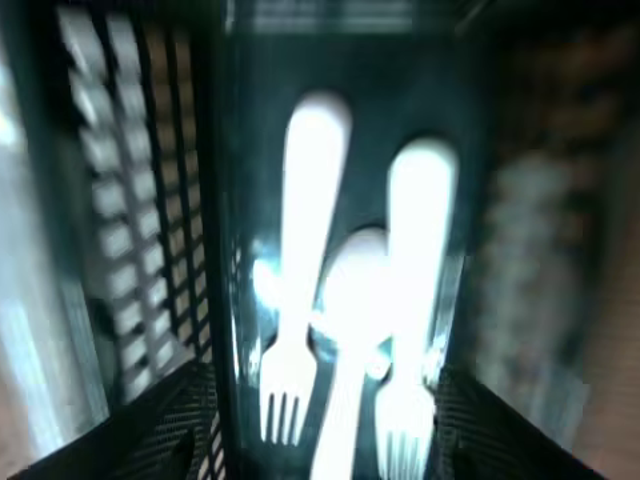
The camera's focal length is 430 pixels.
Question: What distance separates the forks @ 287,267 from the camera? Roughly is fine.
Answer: 19cm

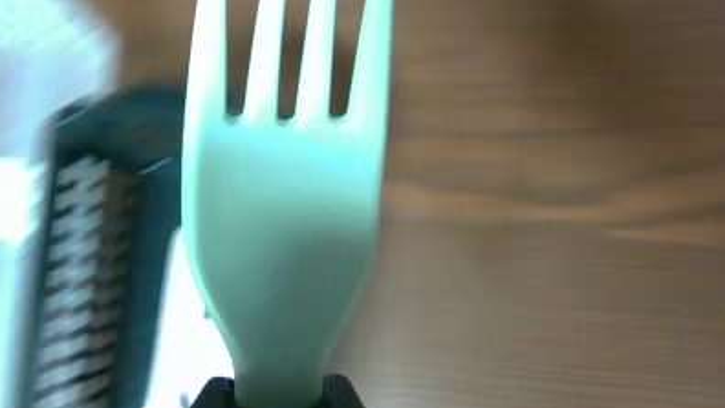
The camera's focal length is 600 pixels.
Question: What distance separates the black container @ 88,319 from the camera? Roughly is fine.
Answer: 29cm

